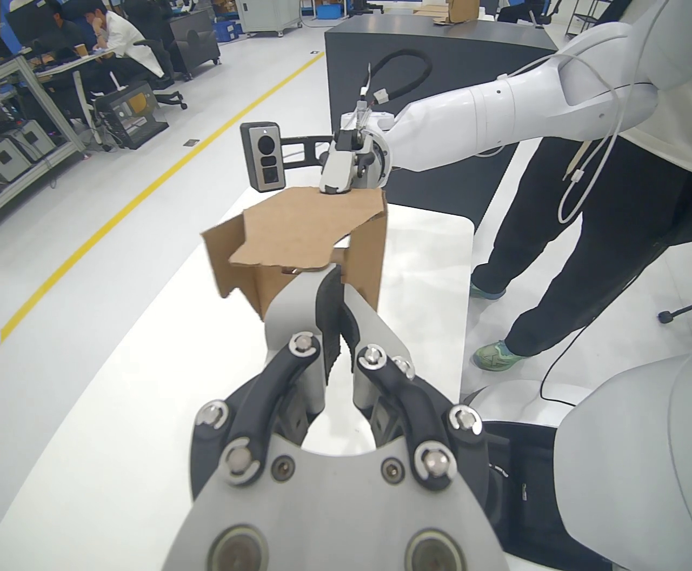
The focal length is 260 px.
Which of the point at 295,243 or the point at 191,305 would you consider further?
the point at 191,305

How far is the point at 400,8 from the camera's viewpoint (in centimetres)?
473.8

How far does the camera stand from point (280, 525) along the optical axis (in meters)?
0.049

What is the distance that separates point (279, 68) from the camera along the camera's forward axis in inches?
134.10

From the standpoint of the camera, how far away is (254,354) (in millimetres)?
443

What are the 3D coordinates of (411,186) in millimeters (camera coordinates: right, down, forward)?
(347, -472, 1194)

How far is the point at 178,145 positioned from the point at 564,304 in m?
2.935

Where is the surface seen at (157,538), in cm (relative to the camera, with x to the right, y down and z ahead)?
(-23.5, 32.8, 30.5)

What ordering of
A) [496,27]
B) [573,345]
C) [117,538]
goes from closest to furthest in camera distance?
1. [117,538]
2. [496,27]
3. [573,345]

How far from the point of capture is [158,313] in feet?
1.642

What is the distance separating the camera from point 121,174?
2.047 metres

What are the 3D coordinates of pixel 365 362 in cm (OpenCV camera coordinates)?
(1.0, 2.4, 8.5)

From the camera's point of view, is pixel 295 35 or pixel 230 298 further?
pixel 295 35

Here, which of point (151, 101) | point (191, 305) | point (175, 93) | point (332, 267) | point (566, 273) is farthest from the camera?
point (175, 93)

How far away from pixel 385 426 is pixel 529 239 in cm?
98.7

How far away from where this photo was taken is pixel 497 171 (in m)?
1.002

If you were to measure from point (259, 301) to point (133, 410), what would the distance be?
1.350 ft

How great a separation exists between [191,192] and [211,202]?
227 millimetres

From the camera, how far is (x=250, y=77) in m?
3.271

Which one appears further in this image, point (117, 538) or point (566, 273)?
point (566, 273)

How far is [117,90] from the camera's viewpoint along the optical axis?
2.141 meters

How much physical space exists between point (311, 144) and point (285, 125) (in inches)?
99.82

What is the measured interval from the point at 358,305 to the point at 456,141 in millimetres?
315
